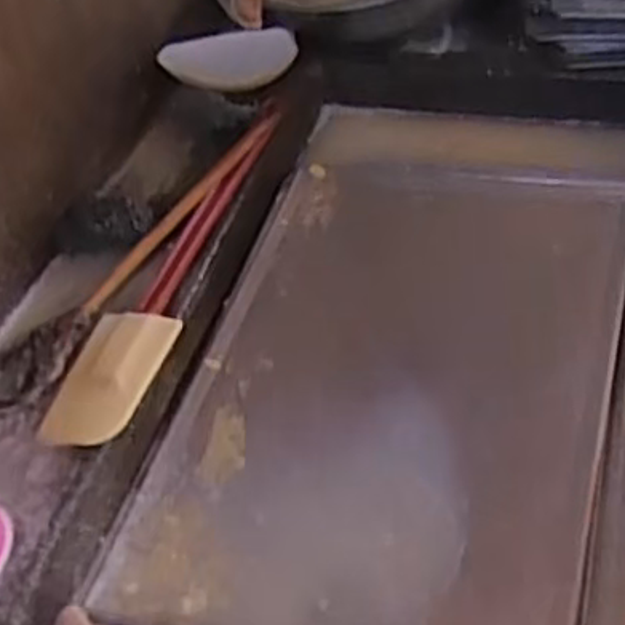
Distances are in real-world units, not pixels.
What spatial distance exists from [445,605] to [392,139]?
1.559ft

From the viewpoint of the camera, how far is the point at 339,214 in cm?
87.1

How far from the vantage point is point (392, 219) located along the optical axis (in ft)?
2.824

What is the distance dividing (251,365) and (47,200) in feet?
0.727

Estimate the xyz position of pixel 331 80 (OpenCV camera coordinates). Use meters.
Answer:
(0.020, -0.238, 0.977)

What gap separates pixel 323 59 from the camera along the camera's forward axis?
95.7 centimetres

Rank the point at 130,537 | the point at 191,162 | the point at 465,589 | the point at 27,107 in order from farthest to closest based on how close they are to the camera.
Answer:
the point at 191,162 > the point at 27,107 > the point at 130,537 > the point at 465,589

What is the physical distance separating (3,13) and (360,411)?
0.415 metres

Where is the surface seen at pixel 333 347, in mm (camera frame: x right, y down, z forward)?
(19, 28, 803)

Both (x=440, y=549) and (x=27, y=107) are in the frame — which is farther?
(x=27, y=107)

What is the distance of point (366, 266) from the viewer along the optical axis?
0.841 metres

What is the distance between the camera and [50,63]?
82.7 centimetres

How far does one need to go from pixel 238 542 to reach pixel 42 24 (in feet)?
1.462

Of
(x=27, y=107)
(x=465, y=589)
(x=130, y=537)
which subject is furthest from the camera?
(x=27, y=107)

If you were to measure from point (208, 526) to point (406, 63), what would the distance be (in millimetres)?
502

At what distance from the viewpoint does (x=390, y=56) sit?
0.961m

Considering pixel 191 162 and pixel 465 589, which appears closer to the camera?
pixel 465 589

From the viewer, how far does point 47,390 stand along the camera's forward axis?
758 mm

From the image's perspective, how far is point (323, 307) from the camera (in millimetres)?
826

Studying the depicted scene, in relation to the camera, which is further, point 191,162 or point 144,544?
point 191,162

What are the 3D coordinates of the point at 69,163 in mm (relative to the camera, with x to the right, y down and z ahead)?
(-206, -129, 857)

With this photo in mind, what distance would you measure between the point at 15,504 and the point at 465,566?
1.020 feet

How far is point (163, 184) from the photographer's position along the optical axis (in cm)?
89.0
